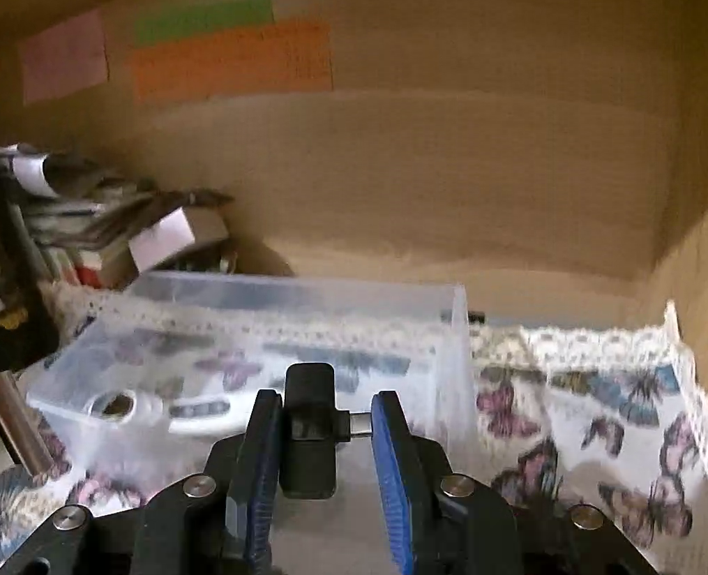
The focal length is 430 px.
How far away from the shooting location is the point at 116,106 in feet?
1.23

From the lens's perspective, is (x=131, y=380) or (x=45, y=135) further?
(x=45, y=135)

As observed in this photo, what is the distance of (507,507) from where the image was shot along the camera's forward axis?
7.1cm

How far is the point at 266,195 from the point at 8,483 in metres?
0.34

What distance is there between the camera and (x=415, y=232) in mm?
394

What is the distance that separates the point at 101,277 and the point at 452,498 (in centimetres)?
37.8

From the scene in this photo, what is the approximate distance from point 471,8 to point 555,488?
351 millimetres

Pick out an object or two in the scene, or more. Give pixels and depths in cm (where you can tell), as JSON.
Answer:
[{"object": "clear bin", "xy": [424, 305]}, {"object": "clear container", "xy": [278, 326]}, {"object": "black adapter", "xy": [309, 430], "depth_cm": 11.7}, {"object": "butterfly cloth", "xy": [598, 416], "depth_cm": 27.6}]

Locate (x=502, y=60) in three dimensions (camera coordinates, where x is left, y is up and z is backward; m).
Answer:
(-0.123, 0.184, -0.300)

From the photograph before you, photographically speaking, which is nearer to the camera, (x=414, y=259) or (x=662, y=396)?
(x=662, y=396)

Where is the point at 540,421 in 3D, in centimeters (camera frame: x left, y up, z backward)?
(-13.5, -9.4, -27.7)

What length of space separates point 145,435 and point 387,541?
16.2 centimetres

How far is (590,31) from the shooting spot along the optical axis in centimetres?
26.7

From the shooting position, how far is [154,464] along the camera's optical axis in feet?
0.77

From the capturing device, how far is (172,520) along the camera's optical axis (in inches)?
2.51

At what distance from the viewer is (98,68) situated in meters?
0.35

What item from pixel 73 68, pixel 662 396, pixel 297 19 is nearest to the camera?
pixel 662 396

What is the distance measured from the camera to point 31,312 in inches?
12.87
